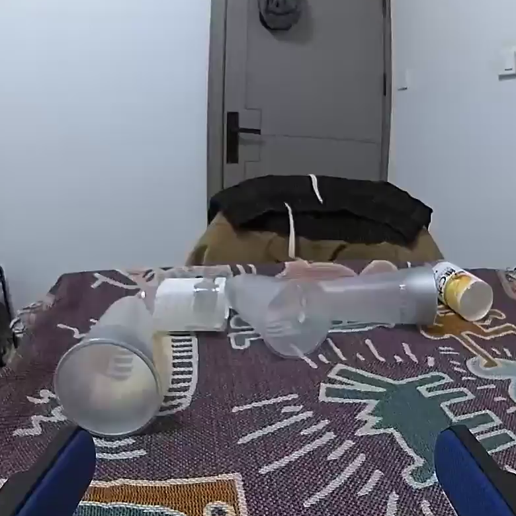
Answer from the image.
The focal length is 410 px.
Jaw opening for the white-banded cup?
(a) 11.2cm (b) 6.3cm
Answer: b
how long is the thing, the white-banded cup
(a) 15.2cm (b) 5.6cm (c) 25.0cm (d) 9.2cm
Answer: d
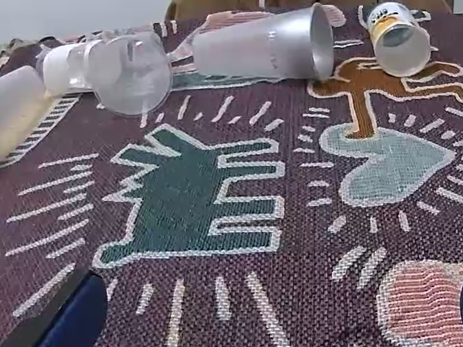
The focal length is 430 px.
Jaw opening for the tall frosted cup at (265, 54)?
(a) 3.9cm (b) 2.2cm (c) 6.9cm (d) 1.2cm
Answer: c
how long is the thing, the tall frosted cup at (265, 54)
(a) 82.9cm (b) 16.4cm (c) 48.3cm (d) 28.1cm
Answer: b
